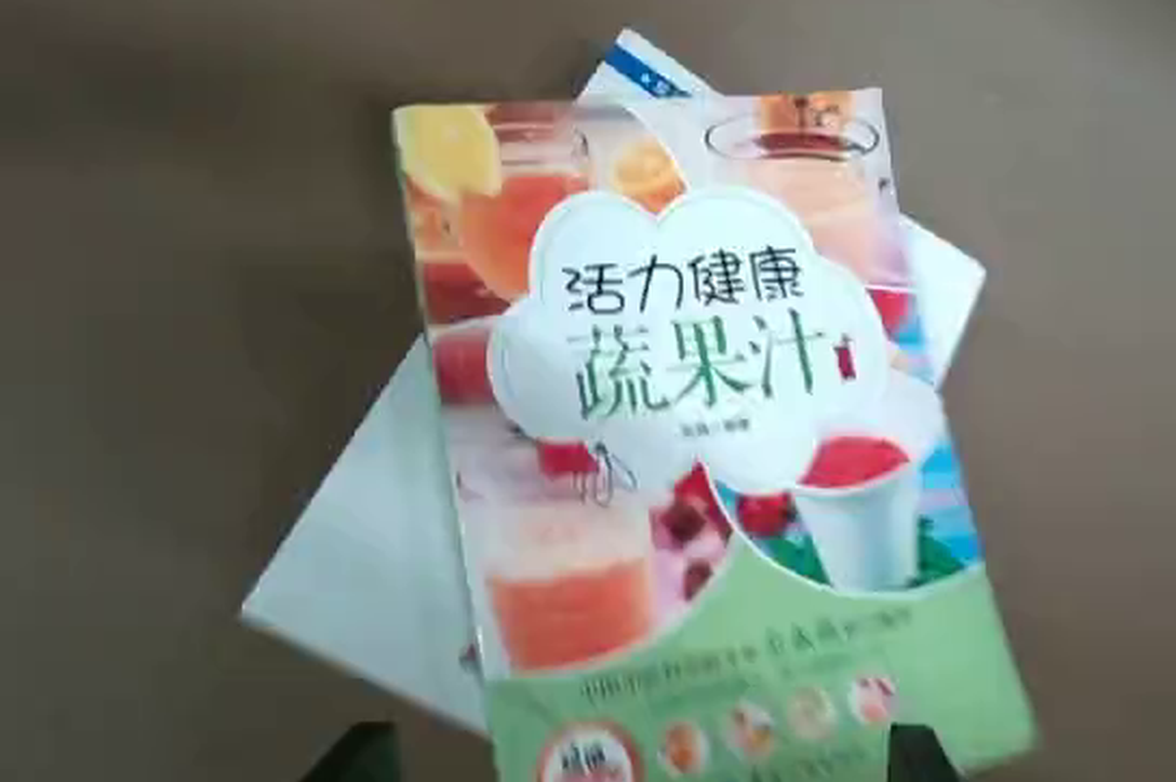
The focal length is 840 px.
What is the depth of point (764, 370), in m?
0.293
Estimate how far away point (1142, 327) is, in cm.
42.7
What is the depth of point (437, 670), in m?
0.250
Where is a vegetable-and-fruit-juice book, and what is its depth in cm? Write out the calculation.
Location: (727, 582)
Edge pixels: (456, 505), (944, 420)
Apparent size = sqrt((944 - 456)**2 + (505 - 420)**2) = 495 px
Physical size ~ 17.4 cm
Depth = focal length * physical size / apparent size = 840 * 17.4 / 495 = 29.5 cm
